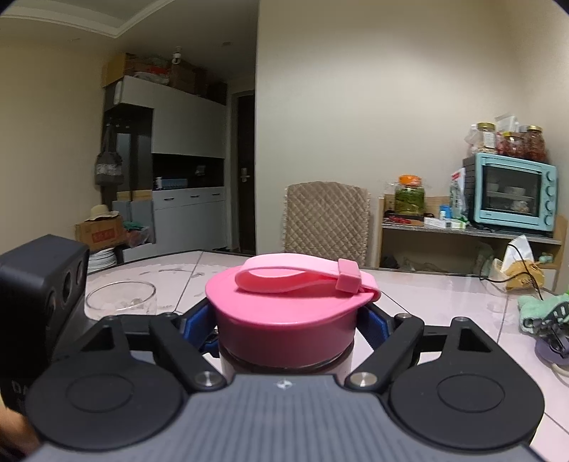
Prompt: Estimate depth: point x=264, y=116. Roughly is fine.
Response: 5 ft

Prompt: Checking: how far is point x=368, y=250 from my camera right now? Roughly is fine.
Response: 4 ft

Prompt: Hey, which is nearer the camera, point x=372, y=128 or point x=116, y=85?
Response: point x=372, y=128

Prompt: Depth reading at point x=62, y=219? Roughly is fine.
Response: 5 ft

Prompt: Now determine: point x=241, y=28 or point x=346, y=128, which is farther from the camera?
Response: point x=241, y=28

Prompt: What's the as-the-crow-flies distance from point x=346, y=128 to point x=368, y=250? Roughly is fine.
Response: 2 ft

